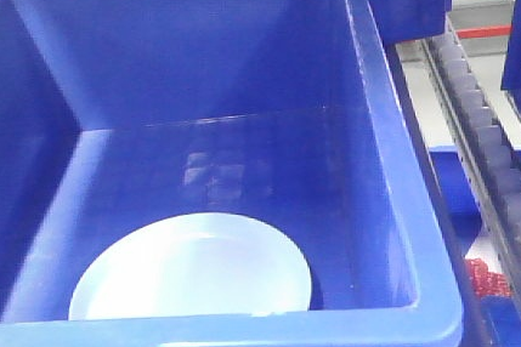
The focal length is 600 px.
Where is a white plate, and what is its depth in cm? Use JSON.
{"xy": [190, 272], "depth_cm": 49.5}
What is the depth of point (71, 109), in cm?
68.9
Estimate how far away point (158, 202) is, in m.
0.591
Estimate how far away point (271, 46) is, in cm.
62.3
